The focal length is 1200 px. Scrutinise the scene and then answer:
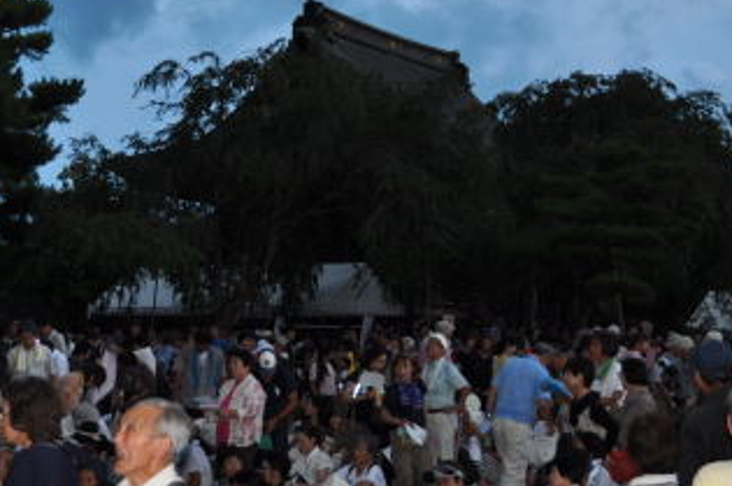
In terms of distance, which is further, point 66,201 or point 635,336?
point 66,201

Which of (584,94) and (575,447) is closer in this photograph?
(575,447)

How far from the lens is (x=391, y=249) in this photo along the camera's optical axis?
24189 mm

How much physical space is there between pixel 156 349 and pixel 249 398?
7.12 meters

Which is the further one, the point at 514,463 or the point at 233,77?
the point at 233,77

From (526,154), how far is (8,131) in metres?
13.8

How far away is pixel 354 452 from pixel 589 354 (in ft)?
12.8

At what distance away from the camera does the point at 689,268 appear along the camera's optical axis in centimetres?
2729

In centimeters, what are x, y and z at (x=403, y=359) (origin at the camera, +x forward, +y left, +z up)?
(1243, -38, -119)

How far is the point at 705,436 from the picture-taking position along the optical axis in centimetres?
483

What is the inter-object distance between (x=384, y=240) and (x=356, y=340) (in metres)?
3.14

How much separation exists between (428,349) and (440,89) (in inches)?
571

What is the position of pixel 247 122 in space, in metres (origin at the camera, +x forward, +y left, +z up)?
(24.53, 2.42, 2.47)

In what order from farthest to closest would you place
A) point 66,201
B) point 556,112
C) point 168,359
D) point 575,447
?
point 556,112
point 66,201
point 168,359
point 575,447

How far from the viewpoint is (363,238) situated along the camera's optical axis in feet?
79.2

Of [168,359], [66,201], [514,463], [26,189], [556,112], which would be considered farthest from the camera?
[556,112]

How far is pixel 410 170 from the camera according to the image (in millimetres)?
24527

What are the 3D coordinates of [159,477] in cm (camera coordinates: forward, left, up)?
(408, 69, -78)

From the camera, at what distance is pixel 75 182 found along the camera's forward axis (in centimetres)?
2468

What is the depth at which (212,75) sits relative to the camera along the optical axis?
2483 cm

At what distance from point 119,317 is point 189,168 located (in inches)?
234

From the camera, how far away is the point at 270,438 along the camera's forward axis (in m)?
12.2

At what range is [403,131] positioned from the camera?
84.1 ft
